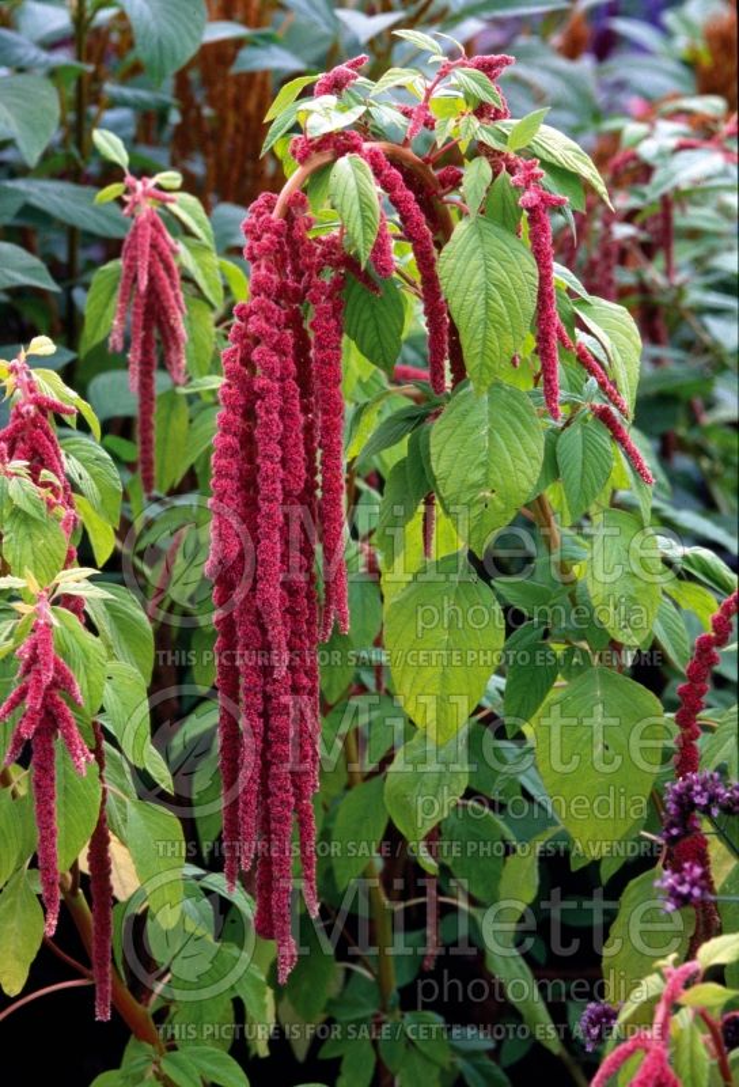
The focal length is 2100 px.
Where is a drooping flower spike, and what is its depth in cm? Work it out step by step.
Pixel: (309, 478)
Edges: (281, 974), (451, 64)
Size in pixels = sqrt((451 - 281)^2 + (974 - 64)^2) = 926 px
Actual size: about 52.3 cm
Depth = focal length * actual size / size in pixels = 2100 * 52.3 / 926 = 118.6 cm
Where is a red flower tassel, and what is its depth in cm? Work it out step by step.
Pixel: (148, 309)
Edges: (146, 178), (151, 491)
Size in pixels = sqrt((151 - 146)^2 + (491 - 178)^2) = 313 px
Actual size: about 21.7 cm
Depth = focal length * actual size / size in pixels = 2100 * 21.7 / 313 = 145.6 cm
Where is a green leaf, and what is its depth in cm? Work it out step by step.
Pixel: (599, 756)
Edges: (594, 859), (603, 669)
Size in pixels = sqrt((603 - 594)^2 + (859 - 669)^2) = 190 px
Actual size: about 11.7 cm
Depth = focal length * actual size / size in pixels = 2100 * 11.7 / 190 = 129.3 cm
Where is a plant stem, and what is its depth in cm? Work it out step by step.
Pixel: (374, 889)
Edges: (349, 731), (387, 1008)
Size in pixels = sqrt((387 - 349)^2 + (1008 - 731)^2) = 280 px
Actual size: about 21.0 cm
Depth = focal length * actual size / size in pixels = 2100 * 21.0 / 280 = 157.5 cm
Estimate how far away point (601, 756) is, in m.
1.29
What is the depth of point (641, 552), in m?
1.30
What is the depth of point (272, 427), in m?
1.15
